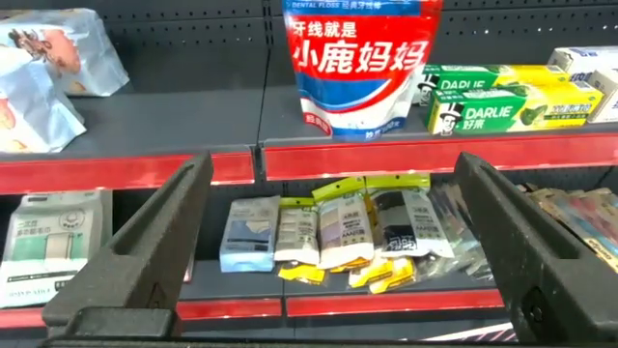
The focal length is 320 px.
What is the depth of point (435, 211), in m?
0.772
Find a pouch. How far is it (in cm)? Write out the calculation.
Pixel: (362, 63)
Opposite edges: (294, 70), (422, 70)
Apparent span = 422 - 294 = 128 px
Real span: about 13.3 cm
Depth = focal length * real span / apparent span = 320 * 13.3 / 128 = 33.2 cm
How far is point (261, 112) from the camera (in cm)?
43.2
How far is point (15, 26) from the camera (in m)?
0.405
